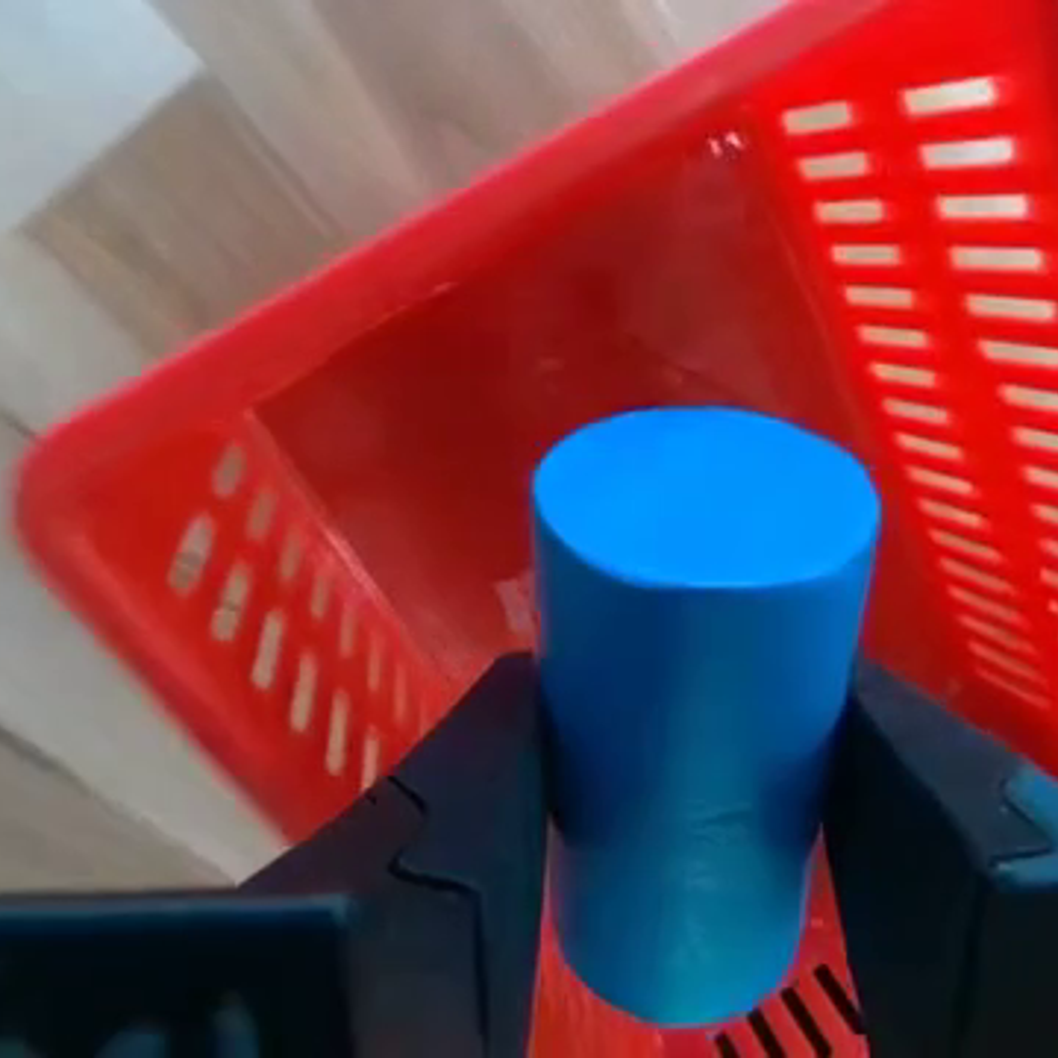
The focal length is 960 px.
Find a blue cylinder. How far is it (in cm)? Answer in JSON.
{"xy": [703, 509], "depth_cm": 8.1}
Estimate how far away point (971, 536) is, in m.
0.17
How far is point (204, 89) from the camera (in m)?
0.12
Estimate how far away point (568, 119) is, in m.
0.14
